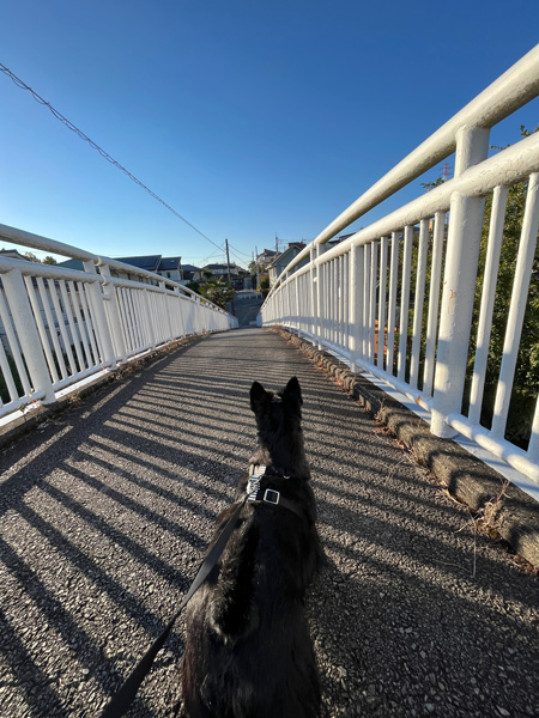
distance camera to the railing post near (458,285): 105.1 cm
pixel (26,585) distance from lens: 89.3 cm
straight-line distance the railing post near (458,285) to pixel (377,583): 82.2 cm
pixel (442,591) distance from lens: 81.9 cm
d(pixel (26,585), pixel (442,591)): 99.2 cm
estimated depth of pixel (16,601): 85.8 cm
